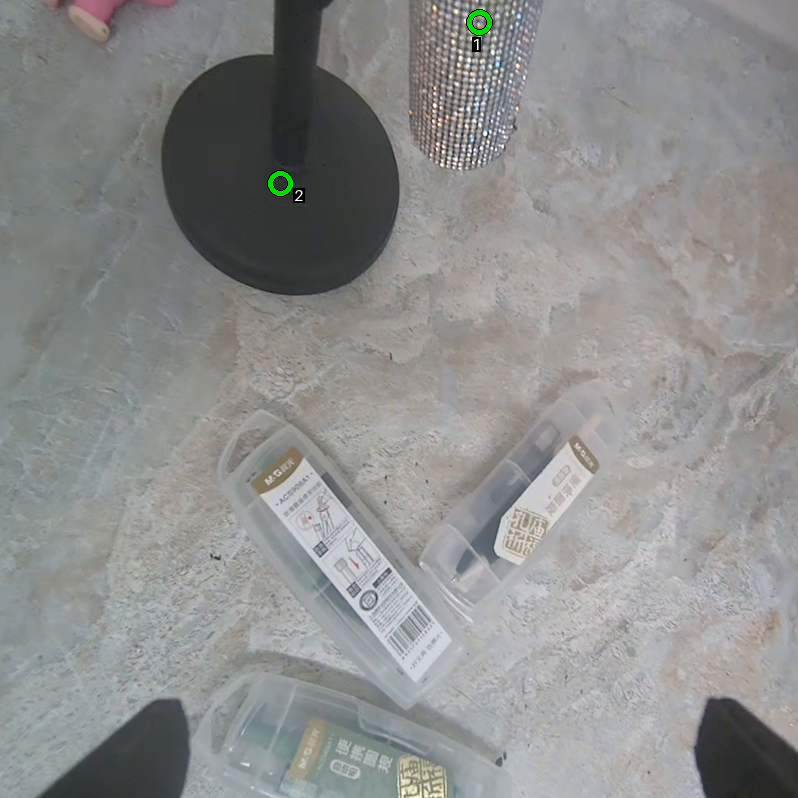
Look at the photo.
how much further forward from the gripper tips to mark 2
~0.213 m
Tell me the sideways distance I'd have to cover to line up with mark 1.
Right by 0.009 m
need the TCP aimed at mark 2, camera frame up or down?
Up
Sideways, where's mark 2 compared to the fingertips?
Left by 0.079 m
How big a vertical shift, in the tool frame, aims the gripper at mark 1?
Up by 0.110 m
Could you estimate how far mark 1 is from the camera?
~0.152 m
